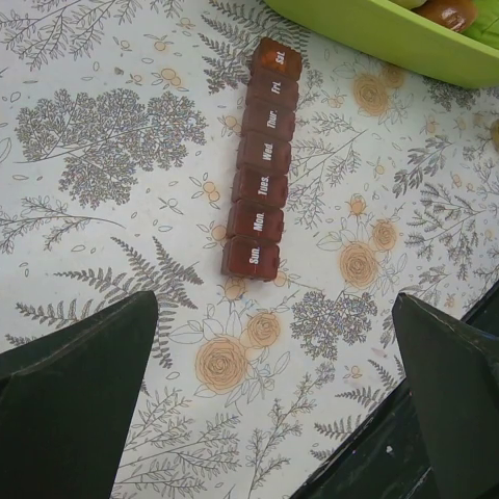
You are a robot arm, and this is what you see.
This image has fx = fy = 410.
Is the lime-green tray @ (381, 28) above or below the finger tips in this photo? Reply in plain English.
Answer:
The lime-green tray @ (381, 28) appears above the finger tips in the photo.
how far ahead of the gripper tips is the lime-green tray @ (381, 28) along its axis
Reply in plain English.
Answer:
The remaining forward travel before the fingers are even with the lime-green tray is 11.4 inches.
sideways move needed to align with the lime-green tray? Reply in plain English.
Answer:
To be in line with the lime-green tray, the fingertips should slide 3.4 inches to the right.
